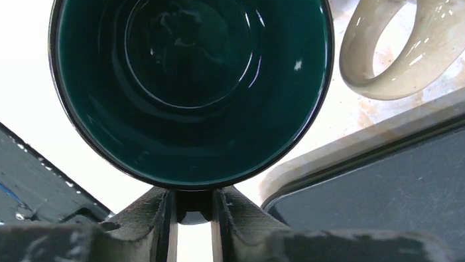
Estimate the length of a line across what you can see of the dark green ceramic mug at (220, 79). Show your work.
Real span ≈ 9.3 cm
Edges: (54, 79), (329, 79)
Span in pixels = 329 - 54 = 275 px
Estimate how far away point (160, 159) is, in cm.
11.4
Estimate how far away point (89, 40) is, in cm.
11.4
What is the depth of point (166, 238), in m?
0.094
